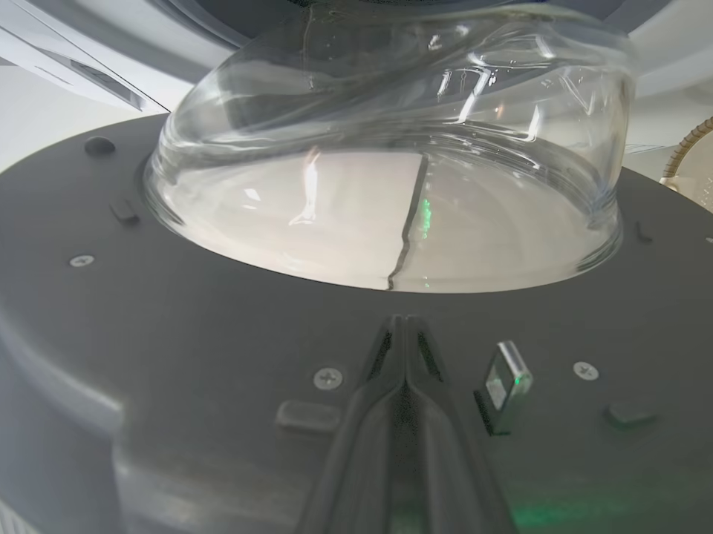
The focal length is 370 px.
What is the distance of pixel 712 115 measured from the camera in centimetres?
29.1

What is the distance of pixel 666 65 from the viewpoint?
23.3cm

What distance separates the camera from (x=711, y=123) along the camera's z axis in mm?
299

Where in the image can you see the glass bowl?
[395,149]

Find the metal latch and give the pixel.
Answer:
(509, 374)

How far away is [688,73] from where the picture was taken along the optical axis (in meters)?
0.236

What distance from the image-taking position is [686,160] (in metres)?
0.331
